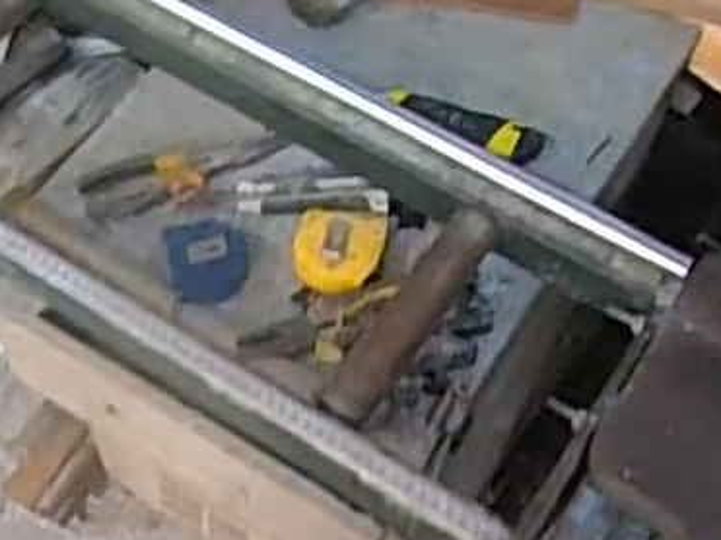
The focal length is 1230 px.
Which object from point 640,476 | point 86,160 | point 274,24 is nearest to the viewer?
point 640,476

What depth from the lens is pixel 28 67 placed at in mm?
1496

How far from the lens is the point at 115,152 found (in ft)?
3.394

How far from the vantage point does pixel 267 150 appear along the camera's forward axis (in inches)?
41.41

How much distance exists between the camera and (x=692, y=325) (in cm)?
84.8

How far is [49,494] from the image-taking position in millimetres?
1438

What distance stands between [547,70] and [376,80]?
15.7 cm

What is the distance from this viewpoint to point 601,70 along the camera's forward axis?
3.681ft

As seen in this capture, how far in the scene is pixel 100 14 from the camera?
1.045 metres

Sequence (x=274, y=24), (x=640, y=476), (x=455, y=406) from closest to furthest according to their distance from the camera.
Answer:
(x=640, y=476) < (x=455, y=406) < (x=274, y=24)

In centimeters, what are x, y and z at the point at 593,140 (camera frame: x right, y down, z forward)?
(20.2, -11.3, 108.0)

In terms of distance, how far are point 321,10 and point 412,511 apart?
50.9 cm

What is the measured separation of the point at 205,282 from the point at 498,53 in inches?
14.56

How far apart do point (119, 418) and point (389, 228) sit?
0.289 metres

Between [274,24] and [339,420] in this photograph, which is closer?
[339,420]

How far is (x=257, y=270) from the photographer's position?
1.007m

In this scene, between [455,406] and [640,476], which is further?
[455,406]

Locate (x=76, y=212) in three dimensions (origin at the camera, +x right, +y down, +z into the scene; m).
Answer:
(-0.235, -0.048, 1.005)

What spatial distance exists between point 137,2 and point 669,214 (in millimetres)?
620

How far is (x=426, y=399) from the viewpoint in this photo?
93.3cm

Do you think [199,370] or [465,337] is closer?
[199,370]

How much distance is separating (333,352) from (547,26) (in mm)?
411

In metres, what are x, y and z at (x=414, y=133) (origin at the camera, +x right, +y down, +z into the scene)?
(0.042, -0.106, 0.953)
